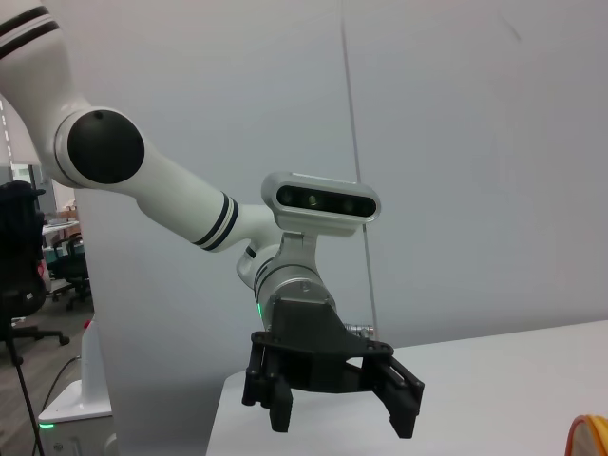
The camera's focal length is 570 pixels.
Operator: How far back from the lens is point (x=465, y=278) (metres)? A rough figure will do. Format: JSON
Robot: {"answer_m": 0.90}
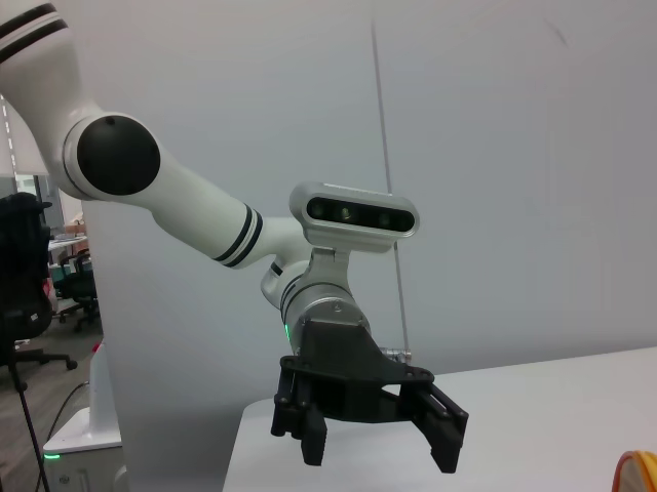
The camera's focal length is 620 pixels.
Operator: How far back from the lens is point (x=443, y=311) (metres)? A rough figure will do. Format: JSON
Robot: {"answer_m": 0.90}
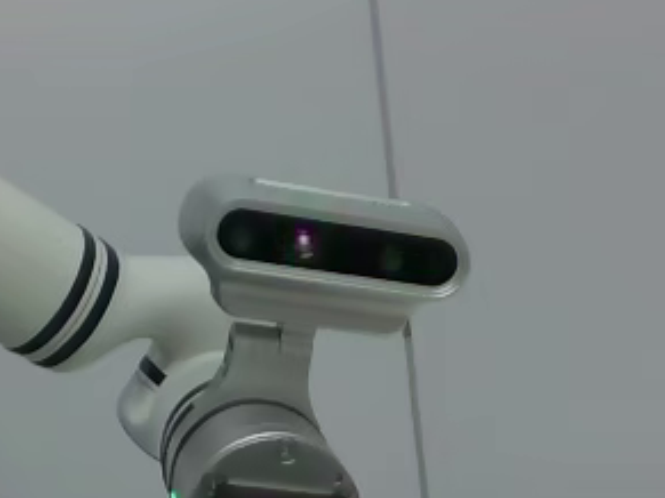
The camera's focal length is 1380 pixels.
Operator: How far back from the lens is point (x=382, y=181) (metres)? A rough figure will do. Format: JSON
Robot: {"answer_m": 0.89}
